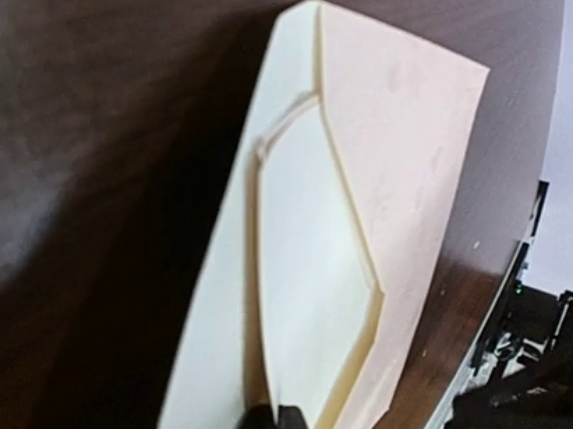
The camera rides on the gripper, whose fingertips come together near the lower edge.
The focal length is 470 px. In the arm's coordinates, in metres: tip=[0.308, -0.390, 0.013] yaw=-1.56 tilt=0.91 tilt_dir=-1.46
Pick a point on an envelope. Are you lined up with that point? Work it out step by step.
Envelope: at (325, 241)
Going straight down, the gripper lands at: (249, 409)
Offset right in the image ≈ 0.021 m
Offset up in the image ≈ 0.036 m
Image right, in the arm's axes = (cos(yaw), sin(yaw)) = (cos(-1.56), sin(-1.56)) = (0.011, -1.000)
Image up, in the arm's axes = (-sin(yaw), cos(yaw)) = (1.000, 0.011)
Move = offset right × image right + offset up × image up = 0.021 × (0.011, -1.000) + 0.036 × (1.000, 0.011) = (0.036, -0.021) m
Goal = tip + move = (0.308, -0.390) + (0.036, -0.021) = (0.344, -0.411) m
Length of the move = √(0.036² + (-0.021)²) = 0.042 m
Lined up (within 0.02 m)? 0.042 ≥ 0.02, so no
